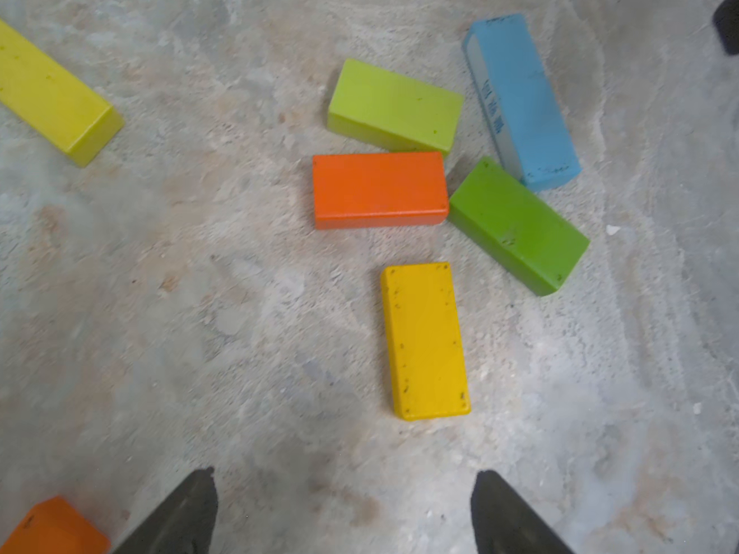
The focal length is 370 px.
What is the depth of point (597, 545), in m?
0.149
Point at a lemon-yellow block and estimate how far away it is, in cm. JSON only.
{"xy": [386, 107], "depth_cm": 17.2}
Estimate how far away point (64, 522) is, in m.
0.133
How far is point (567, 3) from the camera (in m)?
0.209
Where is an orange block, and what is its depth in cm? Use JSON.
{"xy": [371, 189], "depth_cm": 16.3}
